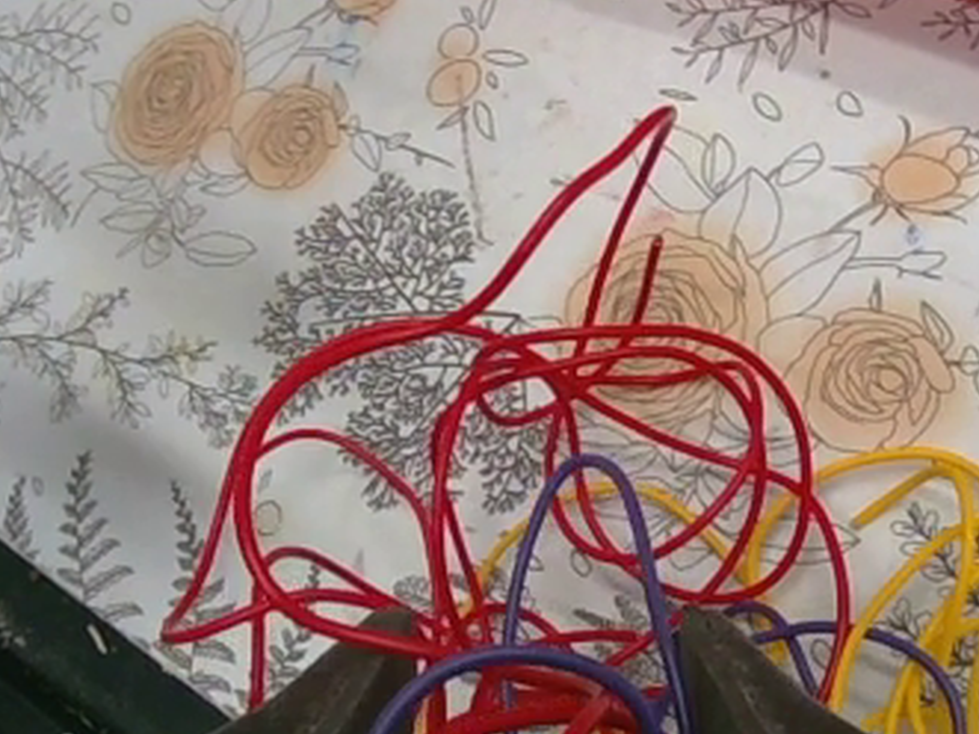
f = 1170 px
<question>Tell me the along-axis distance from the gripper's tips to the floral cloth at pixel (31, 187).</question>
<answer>approximately 6.7 inches</answer>
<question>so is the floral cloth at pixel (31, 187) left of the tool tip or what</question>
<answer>yep</answer>
